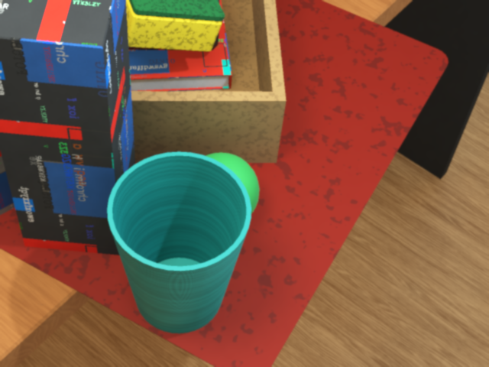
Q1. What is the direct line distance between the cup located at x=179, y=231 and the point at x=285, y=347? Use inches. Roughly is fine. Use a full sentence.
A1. A straight line from the cup located at x=179, y=231 to the point at x=285, y=347 would be 29 in long.

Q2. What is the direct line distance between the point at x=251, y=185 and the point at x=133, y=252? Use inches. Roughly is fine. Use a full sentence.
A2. A straight line from the point at x=251, y=185 to the point at x=133, y=252 would be 5 in long.

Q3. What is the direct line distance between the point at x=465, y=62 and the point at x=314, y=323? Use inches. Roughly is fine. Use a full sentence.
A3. A straight line from the point at x=465, y=62 to the point at x=314, y=323 would be 18 in long.

